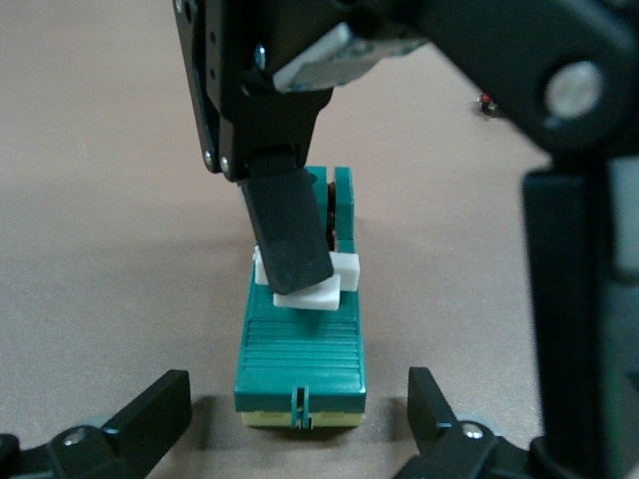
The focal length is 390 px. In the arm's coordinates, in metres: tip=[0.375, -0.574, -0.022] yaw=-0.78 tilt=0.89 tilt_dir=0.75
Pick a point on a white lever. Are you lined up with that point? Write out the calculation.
White lever: pixel (321, 296)
Where the gripper would land if lowered vertically: (298, 390)
Gap right in the picture ≈ 0.009 m
Gap up in the picture ≈ 0.006 m
Picture right, in the arm's axes = (cos(yaw), sin(yaw)) = (cos(-0.78), sin(-0.78)) = (0.711, -0.703)
Picture up, in the arm's axes = (-sin(yaw), cos(yaw)) = (0.703, 0.711)
Move = gap right * picture right + gap up * picture up = 0.009 * (0.711, -0.703) + 0.006 * (0.703, 0.711) = (0.011, -0.002) m
New position = tip + move = (0.375, -0.574) + (0.011, -0.002) = (0.386, -0.576) m
Length of the move = sqrt(0.011^2 + (-0.002)^2) = 0.011 m
Lined up (within 0.02 m)? 0.011 < 0.02, so yes
